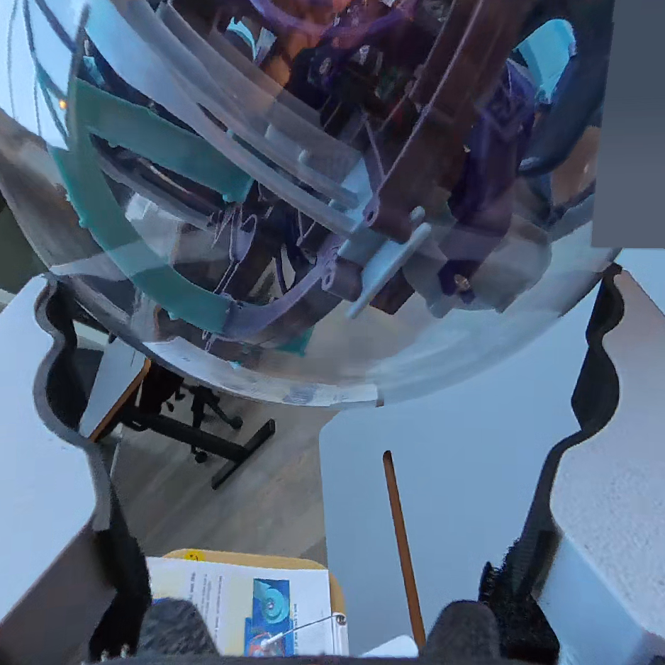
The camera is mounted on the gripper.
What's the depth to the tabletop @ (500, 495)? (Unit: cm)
Somewhere near 73.6 cm.
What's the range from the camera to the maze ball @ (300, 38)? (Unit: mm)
About 85 mm.
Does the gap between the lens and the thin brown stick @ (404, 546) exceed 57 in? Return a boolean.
false
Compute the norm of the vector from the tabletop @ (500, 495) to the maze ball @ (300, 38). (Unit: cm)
Close to 73.1 cm.
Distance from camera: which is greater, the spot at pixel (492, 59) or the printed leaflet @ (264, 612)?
That's the printed leaflet @ (264, 612).
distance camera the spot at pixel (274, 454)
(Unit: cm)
About 282.8 cm from the camera.
